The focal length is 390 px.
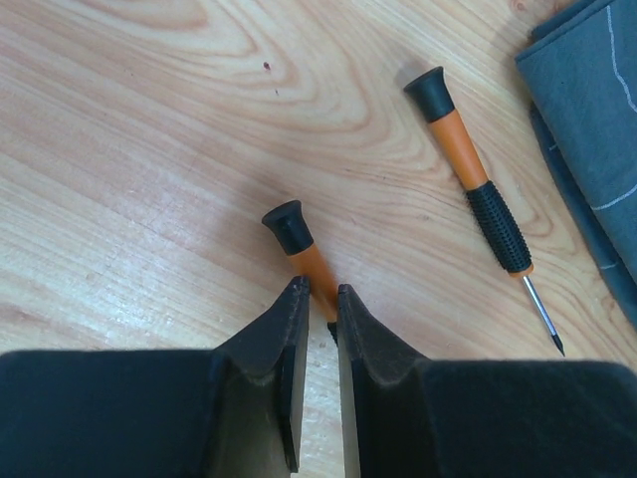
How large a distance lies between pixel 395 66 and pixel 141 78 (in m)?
0.094

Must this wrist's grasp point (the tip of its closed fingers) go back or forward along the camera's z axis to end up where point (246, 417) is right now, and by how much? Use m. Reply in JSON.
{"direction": "back", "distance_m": 0.100}

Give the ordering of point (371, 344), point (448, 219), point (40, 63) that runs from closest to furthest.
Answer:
point (371, 344) < point (40, 63) < point (448, 219)

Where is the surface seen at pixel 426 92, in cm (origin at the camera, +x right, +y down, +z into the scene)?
(3.7, -5.5, 14.2)

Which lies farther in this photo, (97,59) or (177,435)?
(97,59)

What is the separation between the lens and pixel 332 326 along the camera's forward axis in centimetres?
15.9

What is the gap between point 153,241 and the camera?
0.144 m

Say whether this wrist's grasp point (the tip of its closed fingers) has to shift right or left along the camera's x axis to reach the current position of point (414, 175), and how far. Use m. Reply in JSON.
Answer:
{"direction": "right", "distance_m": 0.038}

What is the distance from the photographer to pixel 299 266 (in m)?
0.148

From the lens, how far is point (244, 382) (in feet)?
0.138

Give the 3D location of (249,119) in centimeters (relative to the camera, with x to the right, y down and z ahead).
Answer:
(-2.8, -4.5, 14.3)

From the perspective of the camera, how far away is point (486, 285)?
0.175 meters

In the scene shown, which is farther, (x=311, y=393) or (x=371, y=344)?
(x=311, y=393)

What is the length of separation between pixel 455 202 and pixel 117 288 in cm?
13.9

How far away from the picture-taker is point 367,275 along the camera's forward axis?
0.534ft

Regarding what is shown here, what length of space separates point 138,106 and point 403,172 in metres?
0.102

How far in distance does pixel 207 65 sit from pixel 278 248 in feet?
0.234

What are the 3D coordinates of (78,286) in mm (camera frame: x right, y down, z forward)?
(-90, 16, 141)

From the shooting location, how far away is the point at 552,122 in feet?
0.488

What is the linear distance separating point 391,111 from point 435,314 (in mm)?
89

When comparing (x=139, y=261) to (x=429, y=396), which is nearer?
(x=429, y=396)

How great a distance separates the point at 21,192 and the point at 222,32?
0.293 feet

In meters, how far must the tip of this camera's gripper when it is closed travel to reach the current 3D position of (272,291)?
0.021

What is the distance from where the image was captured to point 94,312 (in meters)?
0.144

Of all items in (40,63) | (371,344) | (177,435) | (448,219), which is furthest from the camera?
(448,219)

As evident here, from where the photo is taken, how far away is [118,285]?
5.66 inches

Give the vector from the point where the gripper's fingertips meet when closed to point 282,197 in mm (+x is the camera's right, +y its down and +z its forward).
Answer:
(-16, -36, 1)
